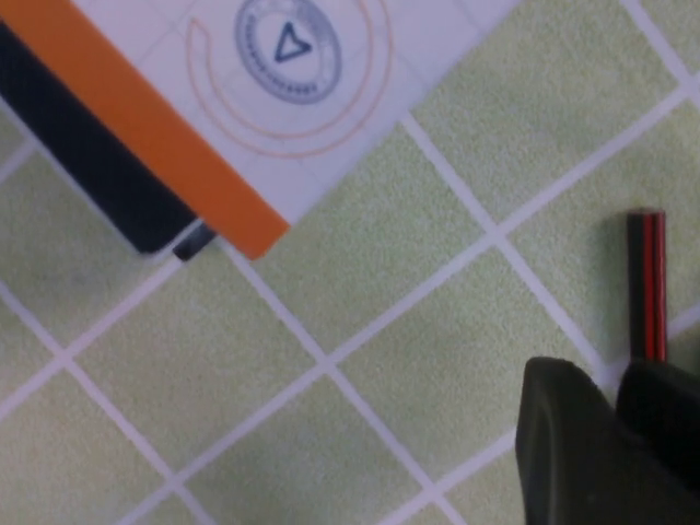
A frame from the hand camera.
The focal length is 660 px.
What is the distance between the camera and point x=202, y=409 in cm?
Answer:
15.7 cm
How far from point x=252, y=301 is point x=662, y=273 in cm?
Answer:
8.7 cm
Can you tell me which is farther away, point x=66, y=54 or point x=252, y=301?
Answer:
point x=252, y=301
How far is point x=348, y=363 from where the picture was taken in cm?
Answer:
15.1 cm
